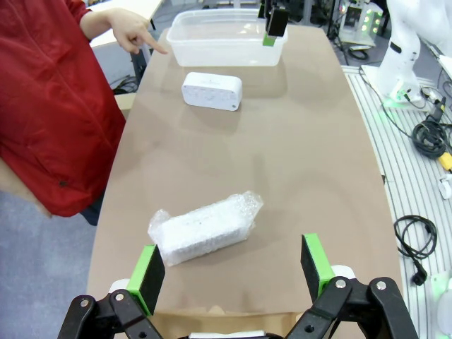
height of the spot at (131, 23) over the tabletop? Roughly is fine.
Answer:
20 centimeters
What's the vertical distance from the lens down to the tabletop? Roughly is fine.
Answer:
45 centimeters
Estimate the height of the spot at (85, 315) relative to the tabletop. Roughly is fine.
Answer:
35 centimeters
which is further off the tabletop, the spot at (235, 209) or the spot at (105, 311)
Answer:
the spot at (105, 311)
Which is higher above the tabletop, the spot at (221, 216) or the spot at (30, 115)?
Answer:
the spot at (30, 115)
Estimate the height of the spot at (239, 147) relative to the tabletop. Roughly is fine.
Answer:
0 centimeters
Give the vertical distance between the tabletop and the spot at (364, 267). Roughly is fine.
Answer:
0 centimeters
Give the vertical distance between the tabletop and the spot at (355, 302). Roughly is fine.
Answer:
34 centimeters
